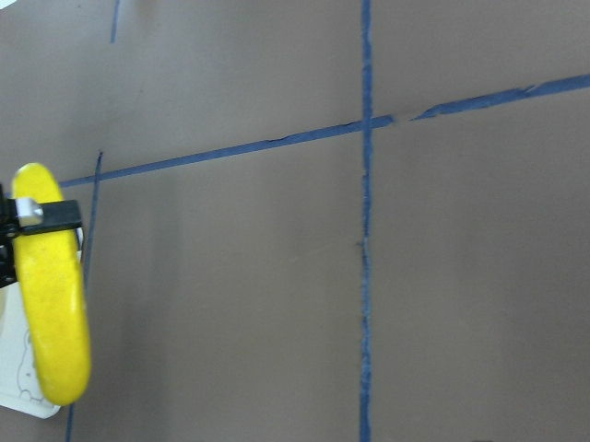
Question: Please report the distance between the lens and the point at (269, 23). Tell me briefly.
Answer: About 47.2 cm from the camera.

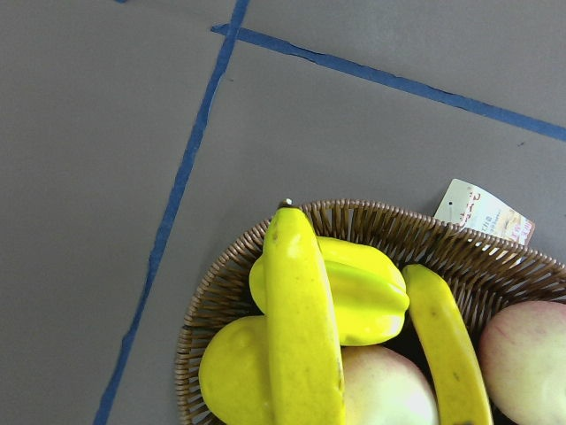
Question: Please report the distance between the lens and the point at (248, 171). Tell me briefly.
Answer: About 32.1 cm from the camera.

